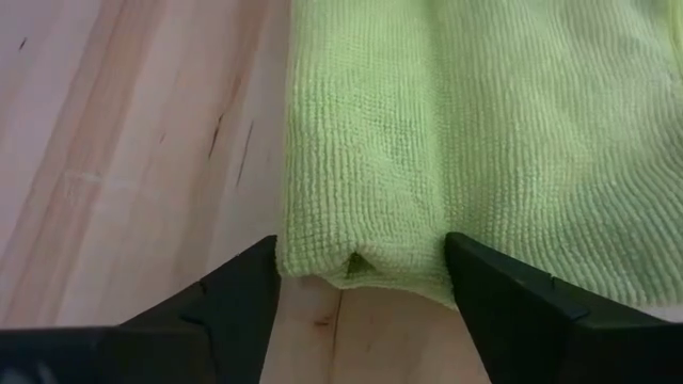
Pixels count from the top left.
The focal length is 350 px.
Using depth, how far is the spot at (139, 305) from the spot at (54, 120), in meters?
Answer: 0.072
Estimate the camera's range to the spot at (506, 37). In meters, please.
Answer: 0.127
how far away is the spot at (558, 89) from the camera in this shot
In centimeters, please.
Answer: 12.2
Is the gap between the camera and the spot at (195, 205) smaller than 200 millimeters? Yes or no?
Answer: Yes.
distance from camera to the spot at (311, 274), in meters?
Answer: 0.105
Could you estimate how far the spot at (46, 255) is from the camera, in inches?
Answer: 4.2
